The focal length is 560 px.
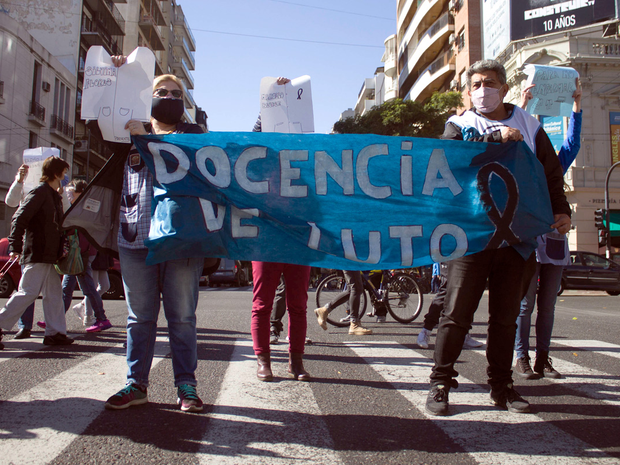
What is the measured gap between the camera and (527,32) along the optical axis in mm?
31507

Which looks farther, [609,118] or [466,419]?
[609,118]

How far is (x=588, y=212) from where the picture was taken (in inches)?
1079

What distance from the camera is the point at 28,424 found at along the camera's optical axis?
2.92 metres

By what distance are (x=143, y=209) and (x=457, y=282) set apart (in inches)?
76.3

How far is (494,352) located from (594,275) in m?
18.0

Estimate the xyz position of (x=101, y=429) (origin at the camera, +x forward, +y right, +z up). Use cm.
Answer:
(283, -106, -100)

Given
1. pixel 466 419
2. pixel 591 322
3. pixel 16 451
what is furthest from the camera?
pixel 591 322

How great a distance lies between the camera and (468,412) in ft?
10.7

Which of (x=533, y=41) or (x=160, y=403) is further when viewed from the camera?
(x=533, y=41)

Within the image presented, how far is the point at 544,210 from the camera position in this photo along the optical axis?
359 cm

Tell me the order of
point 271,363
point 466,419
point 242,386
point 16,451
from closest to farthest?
1. point 16,451
2. point 466,419
3. point 242,386
4. point 271,363

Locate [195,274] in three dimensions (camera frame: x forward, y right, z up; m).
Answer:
(3.39, -0.70, -0.25)

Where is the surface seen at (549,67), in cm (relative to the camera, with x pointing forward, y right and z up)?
(548, 236, 162)

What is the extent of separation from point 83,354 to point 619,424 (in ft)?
14.0

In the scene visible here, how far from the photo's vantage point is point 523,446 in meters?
2.68

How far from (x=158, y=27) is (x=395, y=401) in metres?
57.7

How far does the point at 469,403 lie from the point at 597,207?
27422 mm

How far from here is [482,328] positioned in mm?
7829

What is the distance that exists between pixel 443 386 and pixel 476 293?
0.58 m

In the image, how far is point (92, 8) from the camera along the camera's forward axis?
4055 cm

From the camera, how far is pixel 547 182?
3677mm
